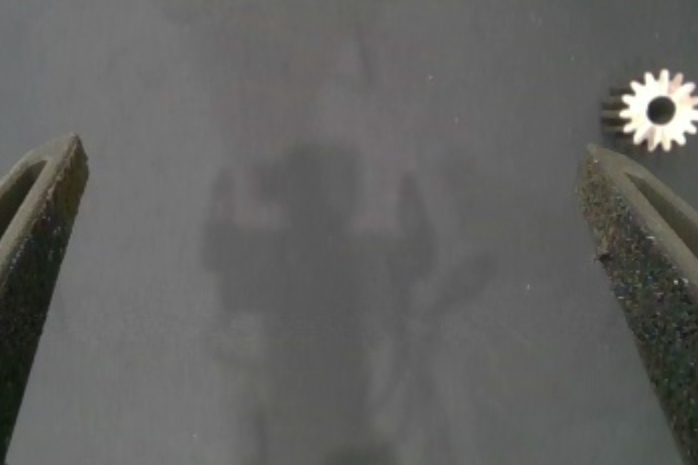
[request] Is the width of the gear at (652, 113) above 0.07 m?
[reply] no
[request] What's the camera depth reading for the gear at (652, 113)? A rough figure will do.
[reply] 0.35 m
